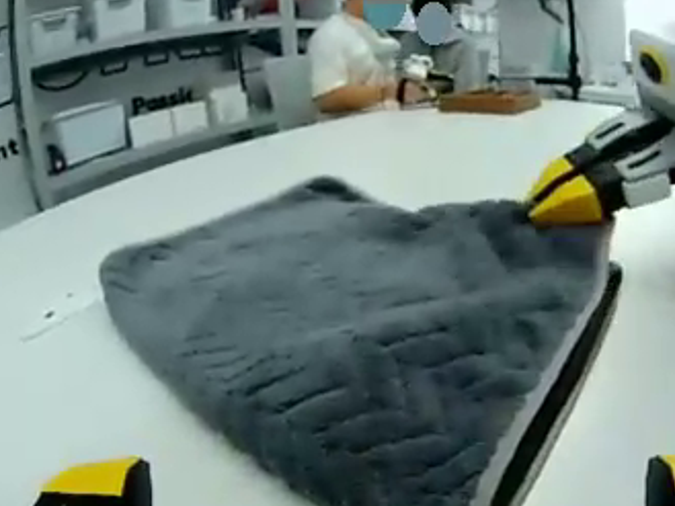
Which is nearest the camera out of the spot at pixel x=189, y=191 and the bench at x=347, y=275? The bench at x=347, y=275
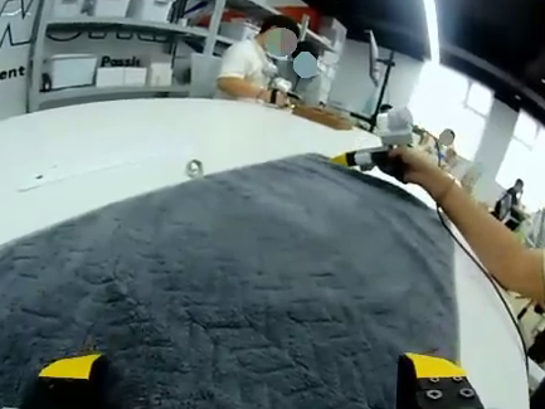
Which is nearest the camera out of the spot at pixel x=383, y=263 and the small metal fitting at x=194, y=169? The spot at pixel x=383, y=263
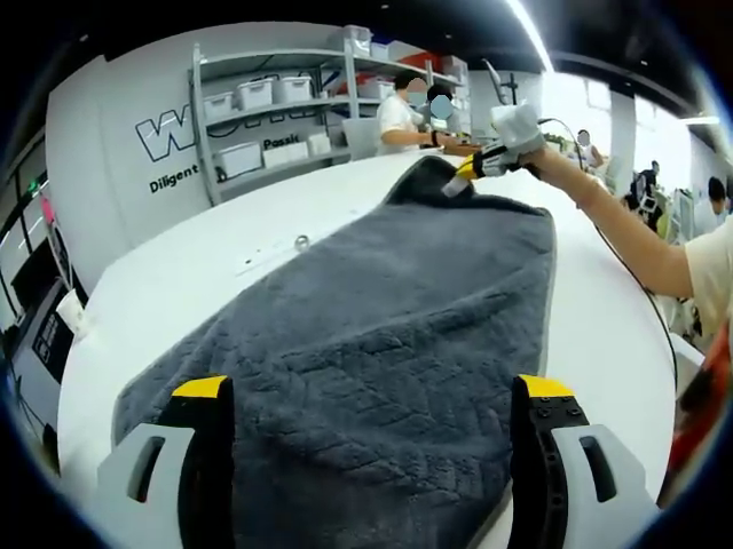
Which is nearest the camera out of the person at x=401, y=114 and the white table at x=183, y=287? The white table
